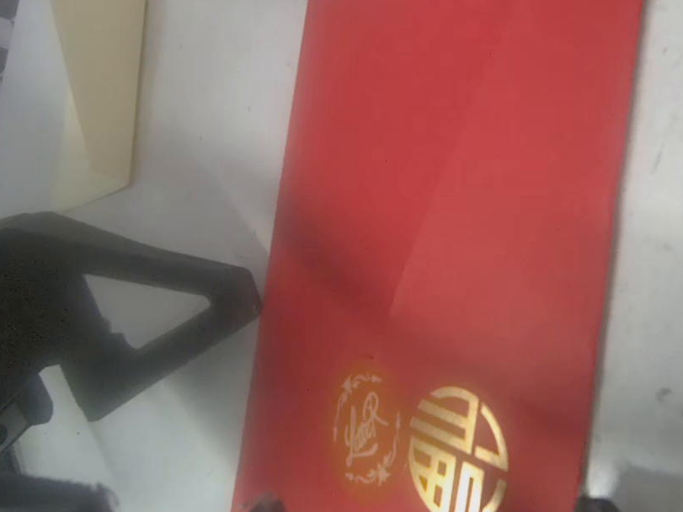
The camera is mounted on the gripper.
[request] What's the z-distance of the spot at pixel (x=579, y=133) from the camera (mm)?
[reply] Approx. 100 millimetres
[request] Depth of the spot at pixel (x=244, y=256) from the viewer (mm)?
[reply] Approx. 186 millimetres
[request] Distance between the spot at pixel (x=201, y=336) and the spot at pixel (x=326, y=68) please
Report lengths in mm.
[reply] Approx. 86 millimetres
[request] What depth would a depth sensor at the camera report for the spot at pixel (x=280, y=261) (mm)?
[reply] Approx. 171 millimetres
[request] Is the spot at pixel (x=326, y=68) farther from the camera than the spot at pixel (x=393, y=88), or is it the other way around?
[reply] The spot at pixel (x=326, y=68)
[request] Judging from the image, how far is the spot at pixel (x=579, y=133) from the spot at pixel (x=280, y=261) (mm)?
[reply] Approx. 97 millimetres
